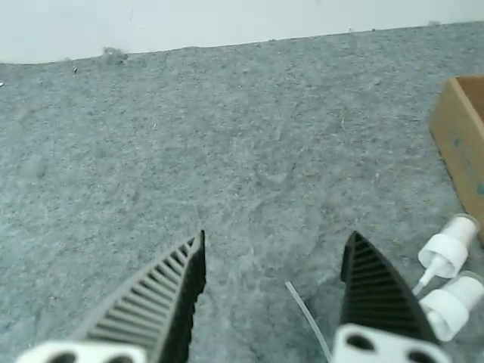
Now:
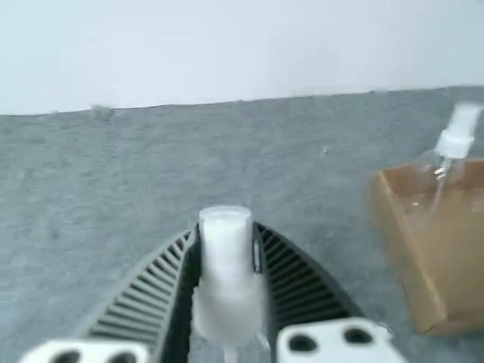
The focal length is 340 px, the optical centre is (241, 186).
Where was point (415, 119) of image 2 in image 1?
out of view
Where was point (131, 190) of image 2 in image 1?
[143, 127]
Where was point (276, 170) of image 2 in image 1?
[318, 102]
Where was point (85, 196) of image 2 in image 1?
[89, 133]
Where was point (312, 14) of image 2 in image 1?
out of view
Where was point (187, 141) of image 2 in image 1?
[211, 78]
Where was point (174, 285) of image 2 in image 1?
on the gripper
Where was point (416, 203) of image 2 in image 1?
out of view
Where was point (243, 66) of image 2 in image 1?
out of view
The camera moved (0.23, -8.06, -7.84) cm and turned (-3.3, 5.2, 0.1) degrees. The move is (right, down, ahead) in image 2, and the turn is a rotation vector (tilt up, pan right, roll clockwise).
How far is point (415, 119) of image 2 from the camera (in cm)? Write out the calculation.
Same point in image 1: out of view, so can't triangulate
Depth by eye: about 45.3 cm
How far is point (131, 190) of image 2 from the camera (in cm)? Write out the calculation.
Same point in image 1: (143, 127)
Lens distortion: small
With the camera's turn undone = (143, 127) rotated by (3.3, -5.2, -0.1) degrees = (107, 105)
Disparity in y = 105 - 190 = -85 px
Pixels from centre = 105 - 186 = -81 px
Depth = (focal length * move down - pixels from centre * move ahead) / disparity = (340 * (-8.06) - (-81) * (-7.84)) / (-85) = (-2740.4 - 635.04) / (-85) = -3375.44 / (-85) = 39.7 cm
